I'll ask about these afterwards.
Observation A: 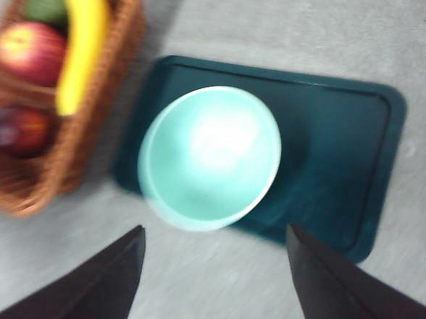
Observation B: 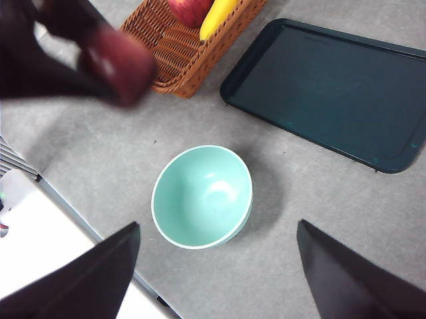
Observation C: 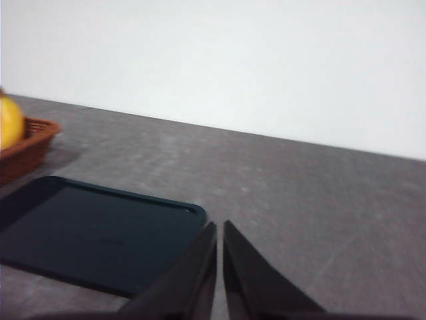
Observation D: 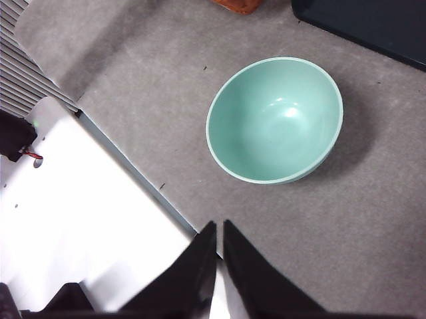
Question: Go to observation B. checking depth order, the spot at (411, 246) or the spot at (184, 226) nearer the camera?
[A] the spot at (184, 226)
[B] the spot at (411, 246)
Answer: [B]

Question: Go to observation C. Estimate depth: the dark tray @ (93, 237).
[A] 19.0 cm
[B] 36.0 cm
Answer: [B]

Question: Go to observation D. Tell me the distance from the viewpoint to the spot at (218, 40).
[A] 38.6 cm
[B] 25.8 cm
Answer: [A]

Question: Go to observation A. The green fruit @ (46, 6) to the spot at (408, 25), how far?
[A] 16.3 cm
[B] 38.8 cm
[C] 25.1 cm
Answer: [B]

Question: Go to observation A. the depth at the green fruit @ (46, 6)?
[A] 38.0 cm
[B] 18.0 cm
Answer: [A]

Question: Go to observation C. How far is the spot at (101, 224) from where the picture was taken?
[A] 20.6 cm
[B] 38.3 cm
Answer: [B]

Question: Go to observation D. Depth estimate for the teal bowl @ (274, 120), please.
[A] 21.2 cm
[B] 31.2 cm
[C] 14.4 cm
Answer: [B]

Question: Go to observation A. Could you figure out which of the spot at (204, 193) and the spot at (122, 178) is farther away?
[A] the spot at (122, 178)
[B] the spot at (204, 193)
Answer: [A]

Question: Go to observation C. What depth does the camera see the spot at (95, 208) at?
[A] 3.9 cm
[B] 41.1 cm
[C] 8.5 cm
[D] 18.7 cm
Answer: [B]

